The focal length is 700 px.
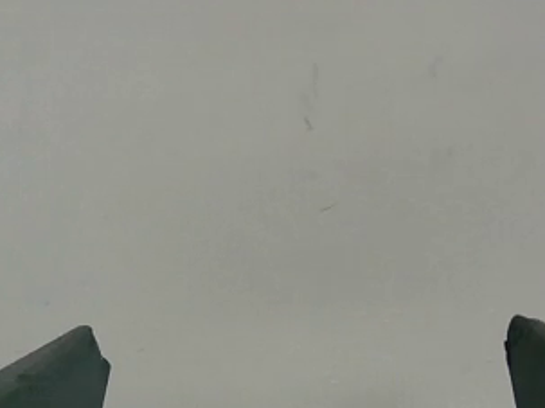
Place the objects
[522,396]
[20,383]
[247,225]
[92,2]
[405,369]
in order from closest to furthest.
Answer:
[20,383] < [522,396] < [405,369] < [247,225] < [92,2]

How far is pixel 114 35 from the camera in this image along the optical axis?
1.854ft

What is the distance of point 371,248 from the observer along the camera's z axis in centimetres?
47.8

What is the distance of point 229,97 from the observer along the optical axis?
53.4cm

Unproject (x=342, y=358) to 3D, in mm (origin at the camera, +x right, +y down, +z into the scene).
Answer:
(46, 102, 453)

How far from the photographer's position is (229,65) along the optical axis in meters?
0.54

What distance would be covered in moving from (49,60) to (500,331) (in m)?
0.39

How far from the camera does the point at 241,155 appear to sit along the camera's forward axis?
0.52 metres

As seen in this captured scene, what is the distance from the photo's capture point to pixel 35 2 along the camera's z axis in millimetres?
585

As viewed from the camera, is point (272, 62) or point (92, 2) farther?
point (92, 2)

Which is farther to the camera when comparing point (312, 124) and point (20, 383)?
point (312, 124)

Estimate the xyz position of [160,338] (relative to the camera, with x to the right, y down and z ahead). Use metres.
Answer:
(-0.075, 0.091, 0.472)

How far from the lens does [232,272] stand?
19.03 inches

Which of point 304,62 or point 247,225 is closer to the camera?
point 247,225

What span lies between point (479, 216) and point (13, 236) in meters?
0.33

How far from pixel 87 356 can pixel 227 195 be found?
14.53 inches

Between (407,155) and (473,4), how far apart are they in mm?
138

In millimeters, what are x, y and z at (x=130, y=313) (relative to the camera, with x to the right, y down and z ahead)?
(-97, 75, 481)

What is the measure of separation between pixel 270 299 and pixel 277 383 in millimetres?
57

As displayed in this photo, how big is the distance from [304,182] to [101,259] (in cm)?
15.3

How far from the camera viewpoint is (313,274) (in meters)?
0.48

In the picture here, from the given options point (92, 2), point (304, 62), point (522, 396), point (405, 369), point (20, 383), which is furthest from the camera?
point (92, 2)

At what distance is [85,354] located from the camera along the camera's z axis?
136 millimetres
